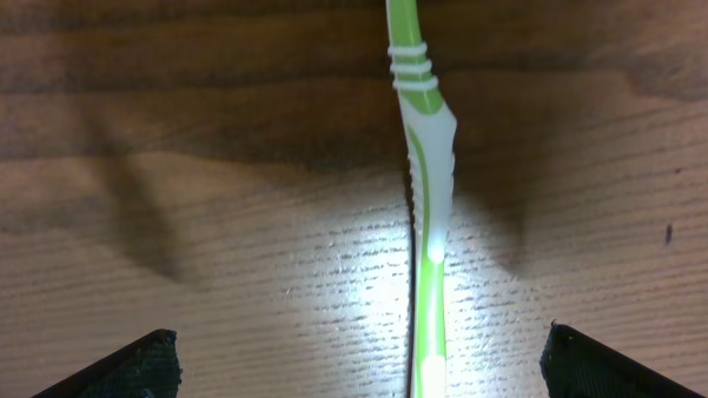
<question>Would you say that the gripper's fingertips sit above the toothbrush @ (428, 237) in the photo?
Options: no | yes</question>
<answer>no</answer>
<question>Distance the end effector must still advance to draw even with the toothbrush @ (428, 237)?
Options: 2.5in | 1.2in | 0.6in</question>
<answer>0.6in</answer>
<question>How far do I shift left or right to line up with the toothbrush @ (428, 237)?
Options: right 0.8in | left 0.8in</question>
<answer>right 0.8in</answer>
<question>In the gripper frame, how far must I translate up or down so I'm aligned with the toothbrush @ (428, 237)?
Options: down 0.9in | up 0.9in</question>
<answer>up 0.9in</answer>
